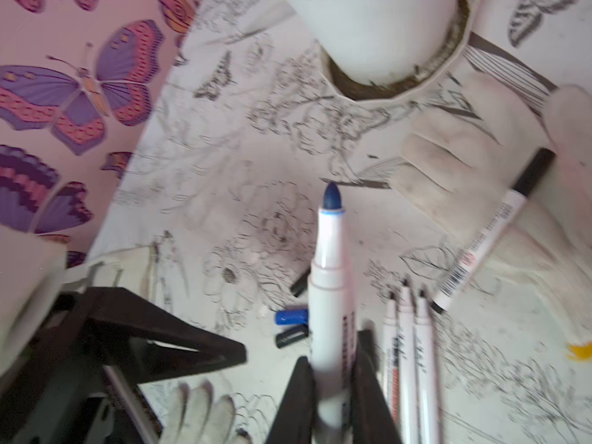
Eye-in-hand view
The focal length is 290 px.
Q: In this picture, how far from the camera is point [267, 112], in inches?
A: 15.3 inches
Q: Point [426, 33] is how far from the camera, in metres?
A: 0.239 metres
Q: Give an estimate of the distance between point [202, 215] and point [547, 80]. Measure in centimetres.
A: 40.2 centimetres
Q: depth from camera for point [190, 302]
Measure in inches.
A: 15.8 inches
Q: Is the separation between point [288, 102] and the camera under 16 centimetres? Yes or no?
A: no
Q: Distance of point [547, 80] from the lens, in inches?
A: 8.4 inches
